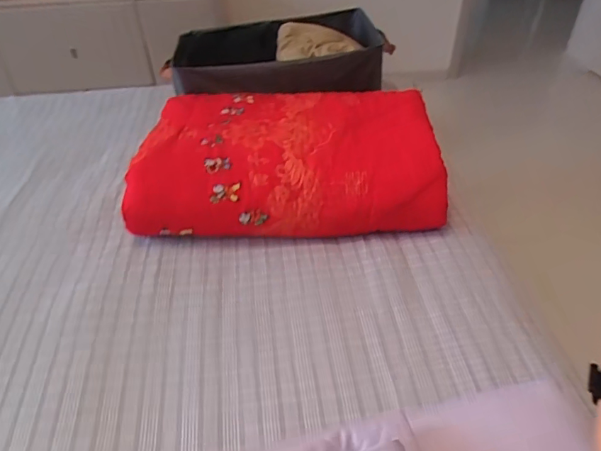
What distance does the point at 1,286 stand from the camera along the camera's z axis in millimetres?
775

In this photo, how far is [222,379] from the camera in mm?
638

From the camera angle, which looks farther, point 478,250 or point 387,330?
point 478,250

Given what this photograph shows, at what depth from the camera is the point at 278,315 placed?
707 mm

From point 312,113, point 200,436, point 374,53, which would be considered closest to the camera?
point 200,436

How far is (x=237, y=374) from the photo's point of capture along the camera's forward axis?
0.63 meters

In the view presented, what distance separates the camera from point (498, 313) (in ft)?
2.27

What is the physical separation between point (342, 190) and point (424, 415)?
0.39 meters

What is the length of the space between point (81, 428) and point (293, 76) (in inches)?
30.63

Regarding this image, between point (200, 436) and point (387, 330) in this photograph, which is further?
point (387, 330)

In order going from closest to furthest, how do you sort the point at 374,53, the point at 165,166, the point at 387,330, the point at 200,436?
the point at 200,436 → the point at 387,330 → the point at 165,166 → the point at 374,53

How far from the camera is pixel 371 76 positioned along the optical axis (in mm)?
1108

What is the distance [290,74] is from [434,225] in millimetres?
475

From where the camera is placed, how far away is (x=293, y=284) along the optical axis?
29.73 inches

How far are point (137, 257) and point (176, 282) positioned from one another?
0.10 m

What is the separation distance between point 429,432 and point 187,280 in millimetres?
451

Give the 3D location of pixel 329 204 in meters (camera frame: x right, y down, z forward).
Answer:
(0.048, -0.035, 0.780)

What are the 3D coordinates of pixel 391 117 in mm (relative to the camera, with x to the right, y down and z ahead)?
(180, -213, 912)

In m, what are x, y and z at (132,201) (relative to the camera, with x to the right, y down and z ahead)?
(-0.272, -0.038, 0.747)

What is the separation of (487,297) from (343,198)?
0.893 ft

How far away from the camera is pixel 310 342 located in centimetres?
66.9

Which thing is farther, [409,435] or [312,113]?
[312,113]

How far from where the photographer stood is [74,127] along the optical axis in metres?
1.31
